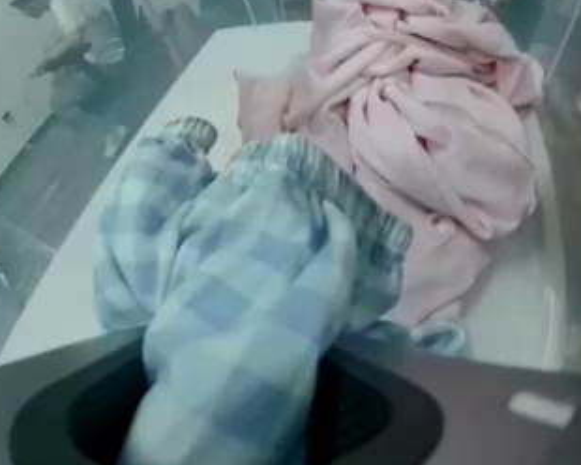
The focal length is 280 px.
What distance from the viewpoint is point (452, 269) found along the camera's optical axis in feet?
0.803

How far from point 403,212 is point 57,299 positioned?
44.2cm

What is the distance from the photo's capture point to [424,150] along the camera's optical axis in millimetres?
241

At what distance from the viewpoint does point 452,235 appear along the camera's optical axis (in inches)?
9.86

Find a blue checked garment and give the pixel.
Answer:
[240,269]

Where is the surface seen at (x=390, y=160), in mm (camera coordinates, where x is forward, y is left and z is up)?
(260, -95, 64)

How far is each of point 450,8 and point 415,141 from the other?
0.202m

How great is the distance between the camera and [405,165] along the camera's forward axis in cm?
25.1

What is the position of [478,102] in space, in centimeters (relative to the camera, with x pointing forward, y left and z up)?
(23.7, -18.4, 11.3)

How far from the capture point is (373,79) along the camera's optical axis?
11.27 inches

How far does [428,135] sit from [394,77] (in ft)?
0.284

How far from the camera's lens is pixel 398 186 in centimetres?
26.7

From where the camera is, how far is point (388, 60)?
277 millimetres

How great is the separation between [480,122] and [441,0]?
0.177 metres

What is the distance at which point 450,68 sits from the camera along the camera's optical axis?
0.854ft
